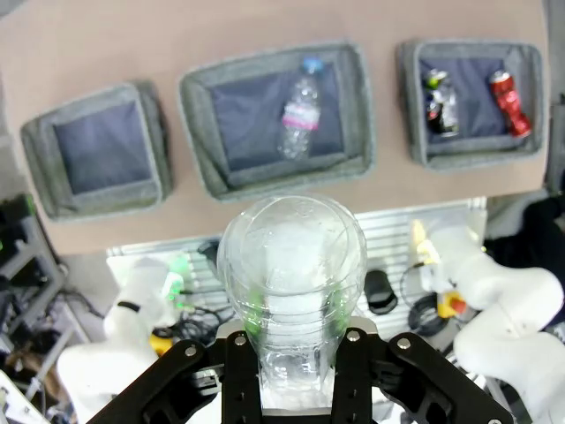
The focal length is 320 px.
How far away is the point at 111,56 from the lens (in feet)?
1.60

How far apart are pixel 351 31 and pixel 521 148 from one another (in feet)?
1.35

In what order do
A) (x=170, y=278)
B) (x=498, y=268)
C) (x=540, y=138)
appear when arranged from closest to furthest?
(x=540, y=138), (x=498, y=268), (x=170, y=278)

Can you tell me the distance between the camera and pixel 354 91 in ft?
1.67

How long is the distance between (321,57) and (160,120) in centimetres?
29.7

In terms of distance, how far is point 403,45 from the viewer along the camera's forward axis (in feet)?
1.55

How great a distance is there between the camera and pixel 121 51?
1.588 feet

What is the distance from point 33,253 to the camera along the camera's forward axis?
143.5 centimetres

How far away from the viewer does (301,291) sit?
0.297 feet

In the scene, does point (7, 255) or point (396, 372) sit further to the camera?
point (7, 255)

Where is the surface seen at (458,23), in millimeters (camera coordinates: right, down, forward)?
(332, -365, 455)

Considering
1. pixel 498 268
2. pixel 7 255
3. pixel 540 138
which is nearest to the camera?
pixel 540 138

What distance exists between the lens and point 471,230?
0.78 meters

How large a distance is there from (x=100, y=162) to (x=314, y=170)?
42.0 cm

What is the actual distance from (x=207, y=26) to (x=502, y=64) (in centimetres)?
56.2

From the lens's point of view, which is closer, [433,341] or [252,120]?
[252,120]

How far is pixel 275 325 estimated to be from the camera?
94 millimetres

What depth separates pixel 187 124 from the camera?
0.47m

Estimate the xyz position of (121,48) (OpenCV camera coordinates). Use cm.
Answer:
(-28.9, -31.3, 48.1)

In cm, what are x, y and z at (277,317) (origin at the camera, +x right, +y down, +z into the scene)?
(-0.1, 2.9, 9.3)

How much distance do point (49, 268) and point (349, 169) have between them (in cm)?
182.7

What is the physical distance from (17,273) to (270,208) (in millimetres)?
2044
